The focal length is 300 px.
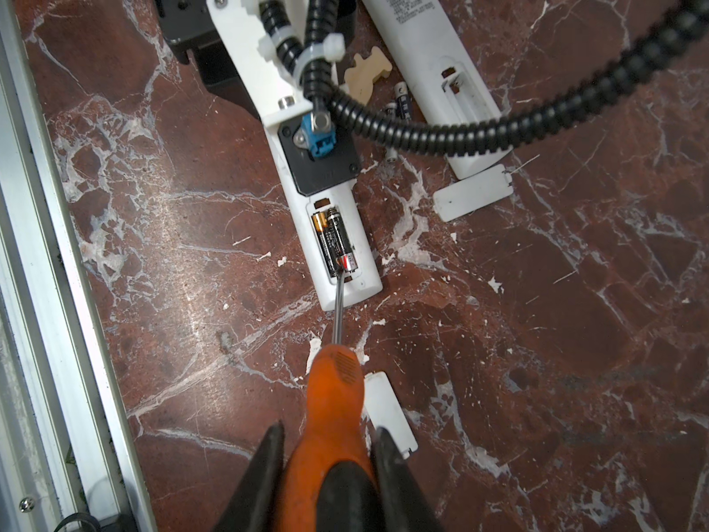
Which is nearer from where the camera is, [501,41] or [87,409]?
[87,409]

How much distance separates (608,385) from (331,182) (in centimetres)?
28.6

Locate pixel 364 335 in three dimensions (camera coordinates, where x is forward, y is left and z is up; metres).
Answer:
(0.243, -0.006, -0.053)

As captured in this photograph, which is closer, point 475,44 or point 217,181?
point 217,181

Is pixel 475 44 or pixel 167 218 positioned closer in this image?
pixel 167 218

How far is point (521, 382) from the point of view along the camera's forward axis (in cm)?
26.1

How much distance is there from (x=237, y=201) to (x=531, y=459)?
309 millimetres

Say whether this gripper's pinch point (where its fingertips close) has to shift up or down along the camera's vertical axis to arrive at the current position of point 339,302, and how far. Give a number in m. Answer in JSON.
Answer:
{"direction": "up", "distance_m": 0.030}

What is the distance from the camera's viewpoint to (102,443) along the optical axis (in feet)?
0.686

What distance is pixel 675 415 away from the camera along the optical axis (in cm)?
27.9

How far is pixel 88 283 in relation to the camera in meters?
0.213

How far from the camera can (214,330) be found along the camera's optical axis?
0.739ft

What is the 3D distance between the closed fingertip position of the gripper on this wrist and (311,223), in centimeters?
15.2

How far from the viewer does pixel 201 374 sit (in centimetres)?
22.2

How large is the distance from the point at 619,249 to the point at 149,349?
394mm

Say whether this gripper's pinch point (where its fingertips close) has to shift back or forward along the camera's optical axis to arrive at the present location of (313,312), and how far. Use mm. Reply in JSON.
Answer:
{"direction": "forward", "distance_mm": 144}

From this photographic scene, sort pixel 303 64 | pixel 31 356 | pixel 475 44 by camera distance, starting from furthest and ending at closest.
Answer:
1. pixel 475 44
2. pixel 31 356
3. pixel 303 64

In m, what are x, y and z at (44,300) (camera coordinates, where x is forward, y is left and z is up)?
(0.206, 0.239, -0.025)

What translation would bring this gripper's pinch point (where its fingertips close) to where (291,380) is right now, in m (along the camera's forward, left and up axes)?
(0.139, 0.039, -0.034)

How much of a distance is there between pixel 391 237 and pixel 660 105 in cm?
25.9

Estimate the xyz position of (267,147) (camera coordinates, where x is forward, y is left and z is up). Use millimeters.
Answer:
(238, 72, 90)

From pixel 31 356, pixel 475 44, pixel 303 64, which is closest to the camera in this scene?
pixel 303 64

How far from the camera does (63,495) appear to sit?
201 mm

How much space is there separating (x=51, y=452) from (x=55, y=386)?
4.6 cm

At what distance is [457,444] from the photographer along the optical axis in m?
0.250

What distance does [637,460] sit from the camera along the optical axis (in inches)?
10.74

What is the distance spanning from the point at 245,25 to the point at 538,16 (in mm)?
272
